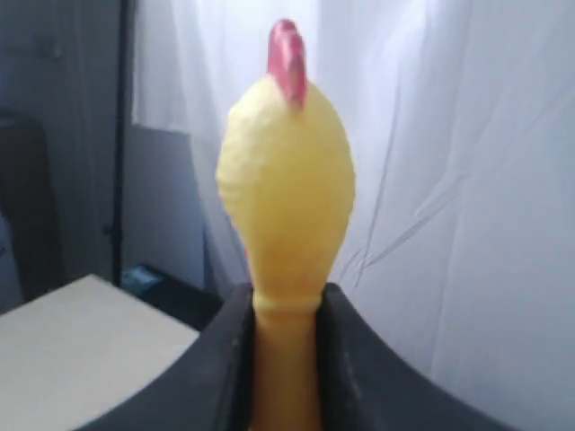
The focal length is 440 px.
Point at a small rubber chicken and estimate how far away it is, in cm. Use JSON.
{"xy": [286, 177], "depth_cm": 9.5}
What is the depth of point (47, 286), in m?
1.553
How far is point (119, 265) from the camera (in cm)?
132.9
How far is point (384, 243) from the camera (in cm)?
78.1
